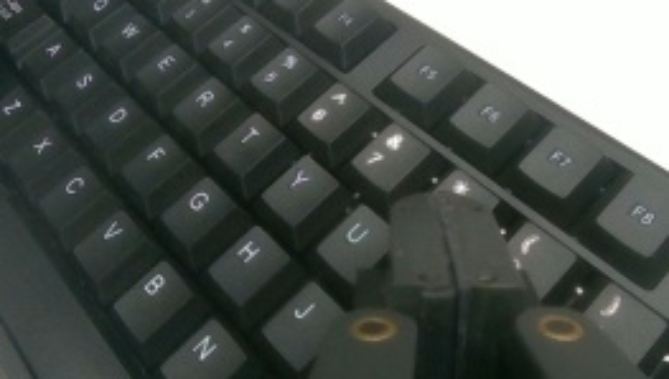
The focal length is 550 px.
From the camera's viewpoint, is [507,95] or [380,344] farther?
[507,95]

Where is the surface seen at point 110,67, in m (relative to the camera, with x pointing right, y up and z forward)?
(-0.063, 0.034, 0.163)

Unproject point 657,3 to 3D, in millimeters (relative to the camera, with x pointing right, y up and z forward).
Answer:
(95, 55, 155)

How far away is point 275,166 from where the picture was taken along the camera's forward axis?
130 mm

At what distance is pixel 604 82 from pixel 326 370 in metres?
0.123

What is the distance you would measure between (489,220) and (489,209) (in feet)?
0.054

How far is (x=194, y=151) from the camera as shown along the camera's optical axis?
0.140 metres

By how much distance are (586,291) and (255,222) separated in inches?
2.75

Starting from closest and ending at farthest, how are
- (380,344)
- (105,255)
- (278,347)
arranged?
(380,344)
(278,347)
(105,255)

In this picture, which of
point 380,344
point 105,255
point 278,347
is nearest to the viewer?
point 380,344

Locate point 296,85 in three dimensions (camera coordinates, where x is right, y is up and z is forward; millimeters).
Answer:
(-9, 26, 138)

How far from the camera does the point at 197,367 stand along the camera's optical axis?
109 mm

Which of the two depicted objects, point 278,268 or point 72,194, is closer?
point 278,268

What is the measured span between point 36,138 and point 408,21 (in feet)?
0.332

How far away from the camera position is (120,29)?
0.539 ft

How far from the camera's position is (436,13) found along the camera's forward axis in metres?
0.171

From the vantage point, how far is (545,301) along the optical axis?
9.9cm

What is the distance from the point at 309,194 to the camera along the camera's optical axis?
0.399 ft

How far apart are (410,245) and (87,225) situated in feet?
0.285

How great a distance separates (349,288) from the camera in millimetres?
110

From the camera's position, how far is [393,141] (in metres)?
0.123

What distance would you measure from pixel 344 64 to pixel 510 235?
6.0 cm
